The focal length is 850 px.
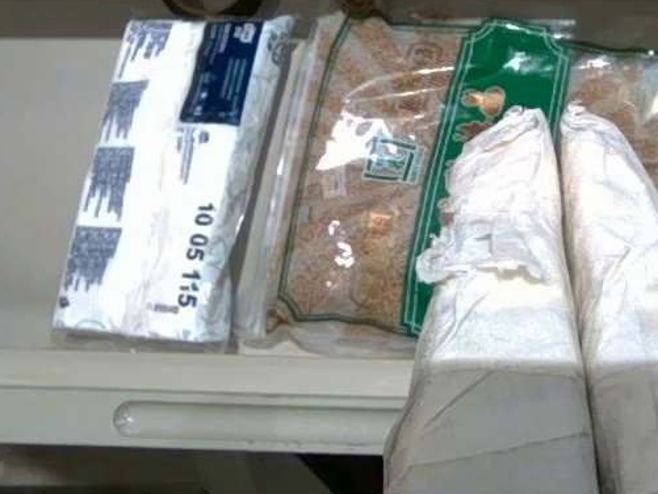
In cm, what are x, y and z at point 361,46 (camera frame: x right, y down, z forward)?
(2.0, -11.7, 49.2)

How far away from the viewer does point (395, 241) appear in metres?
0.451

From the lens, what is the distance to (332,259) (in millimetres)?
461

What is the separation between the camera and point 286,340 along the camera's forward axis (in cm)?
48.3

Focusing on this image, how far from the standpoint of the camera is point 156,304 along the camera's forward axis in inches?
18.21

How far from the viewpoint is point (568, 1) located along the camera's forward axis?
0.494 meters

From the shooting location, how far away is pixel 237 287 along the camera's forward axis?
473 millimetres

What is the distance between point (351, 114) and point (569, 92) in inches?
5.03

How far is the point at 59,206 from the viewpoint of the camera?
0.542 metres

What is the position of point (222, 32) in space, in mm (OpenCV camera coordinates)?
(-60, -126, 503)

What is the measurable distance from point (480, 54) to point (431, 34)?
0.032 m

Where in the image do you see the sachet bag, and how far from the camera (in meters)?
(371,172), 0.469 meters

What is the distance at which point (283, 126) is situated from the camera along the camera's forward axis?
1.624 feet

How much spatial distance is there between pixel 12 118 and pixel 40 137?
2.3cm

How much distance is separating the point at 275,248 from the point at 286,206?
0.024 meters
